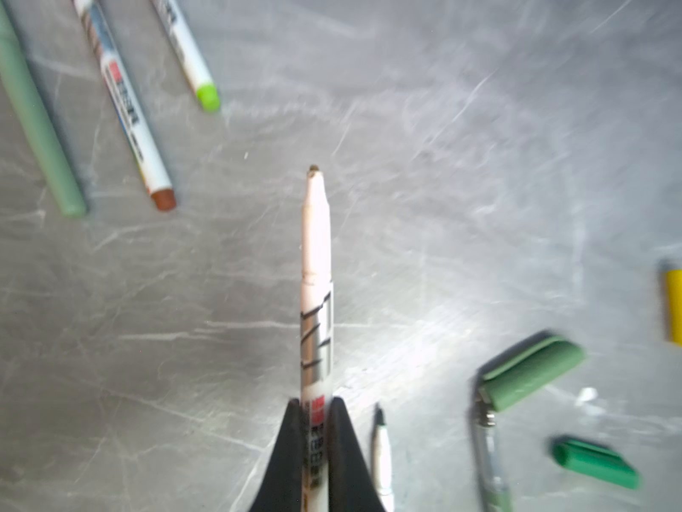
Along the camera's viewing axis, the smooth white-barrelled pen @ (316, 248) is 8.0 centimetres out.
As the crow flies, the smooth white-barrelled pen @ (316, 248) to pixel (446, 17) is 16.5 centimetres.
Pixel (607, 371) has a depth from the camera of 18.0 centimetres.
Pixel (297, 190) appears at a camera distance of 14.8 centimetres.
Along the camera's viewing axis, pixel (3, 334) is 12.0 centimetres out.
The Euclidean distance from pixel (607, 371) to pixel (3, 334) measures 31.6 centimetres.
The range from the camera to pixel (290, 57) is 14.8 centimetres.
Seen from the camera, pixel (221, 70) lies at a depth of 14.1 centimetres.
